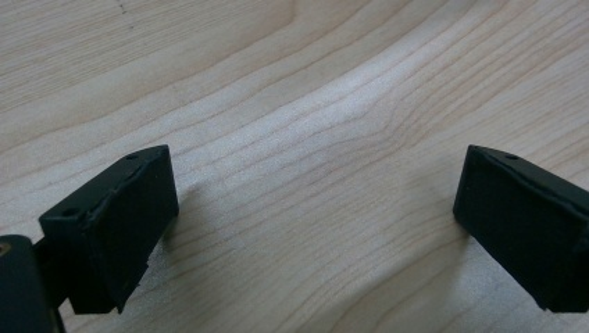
(1) How far from the camera would you say the point at (492, 13) is? No need to be exact. Use a full sentence.
Solution: The point at (492, 13) has a depth from the camera of 13 cm.
(2) From where this photo was taken, how far away is the point at (411, 140)? No need to be exact. Use a full sentence.
Solution: From the viewpoint of this photo, the point at (411, 140) is 11 cm away.
(3) So how far away from us is the point at (568, 60) in this picture? No need to be exact. Use a full sentence.
Solution: The point at (568, 60) has a depth from the camera of 12 cm.
(4) Depth reading at the point at (479, 131)? No need to be exact. Use a full sentence.
Solution: The estimated depth of the point at (479, 131) from the camera is 11 cm.
(5) Let me check the distance from the point at (382, 293) to the point at (568, 60). No need to be exact. Use a full sentence.
Solution: The distance of the point at (382, 293) from the point at (568, 60) is about 12 cm.
